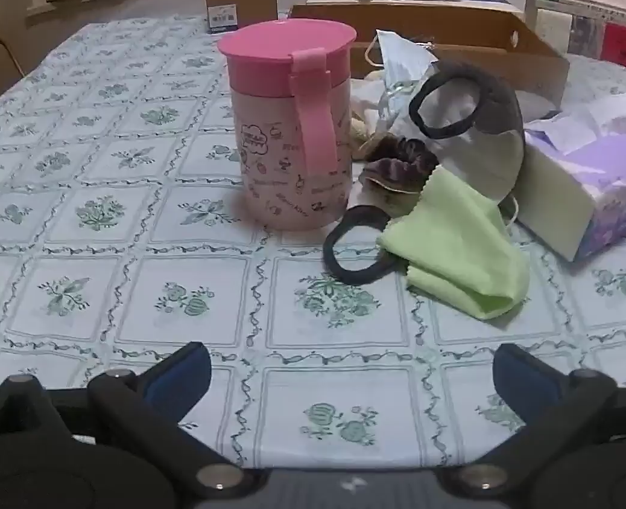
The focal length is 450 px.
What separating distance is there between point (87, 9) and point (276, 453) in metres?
1.766

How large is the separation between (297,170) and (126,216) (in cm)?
15.4

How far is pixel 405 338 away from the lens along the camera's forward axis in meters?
0.259

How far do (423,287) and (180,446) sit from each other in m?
0.228

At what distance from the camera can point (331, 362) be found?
251 millimetres

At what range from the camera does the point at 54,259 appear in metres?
0.317

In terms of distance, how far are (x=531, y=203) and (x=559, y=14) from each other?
0.532 m

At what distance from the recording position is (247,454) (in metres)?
0.211

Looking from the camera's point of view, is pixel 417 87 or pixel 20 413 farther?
pixel 417 87

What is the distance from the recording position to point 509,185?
0.962 ft

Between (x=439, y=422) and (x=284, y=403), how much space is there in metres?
0.083

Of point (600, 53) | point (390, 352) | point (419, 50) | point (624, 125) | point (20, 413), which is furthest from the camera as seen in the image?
point (600, 53)

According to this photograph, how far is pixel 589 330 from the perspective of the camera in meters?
0.248

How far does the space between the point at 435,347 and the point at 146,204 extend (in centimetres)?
25.4

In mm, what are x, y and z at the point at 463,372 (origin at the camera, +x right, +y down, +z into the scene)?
(84, 68, 239)

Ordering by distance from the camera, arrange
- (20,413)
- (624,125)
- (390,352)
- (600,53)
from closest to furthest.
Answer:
(20,413) < (390,352) < (624,125) < (600,53)

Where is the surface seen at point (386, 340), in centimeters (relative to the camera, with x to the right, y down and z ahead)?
(4.2, 5.0, 25.9)

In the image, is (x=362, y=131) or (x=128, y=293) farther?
(x=362, y=131)

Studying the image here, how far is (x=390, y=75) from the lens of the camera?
363 mm

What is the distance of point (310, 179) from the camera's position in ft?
1.003

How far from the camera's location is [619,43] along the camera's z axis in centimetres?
58.1

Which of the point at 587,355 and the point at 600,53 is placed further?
the point at 600,53

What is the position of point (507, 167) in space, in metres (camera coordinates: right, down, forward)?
(0.136, -0.061, 0.292)
